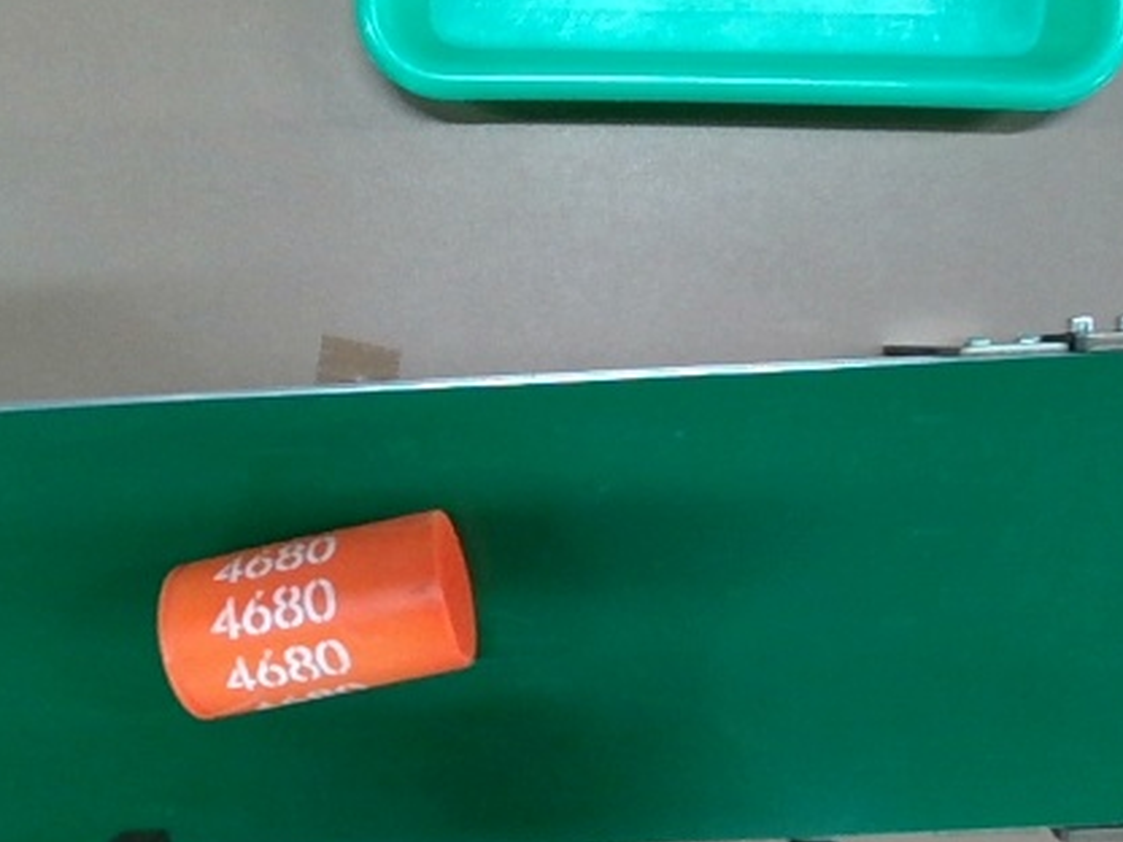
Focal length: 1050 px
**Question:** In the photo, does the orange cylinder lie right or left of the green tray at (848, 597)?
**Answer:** Left

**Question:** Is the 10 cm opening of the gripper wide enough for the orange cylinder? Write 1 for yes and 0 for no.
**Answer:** 1

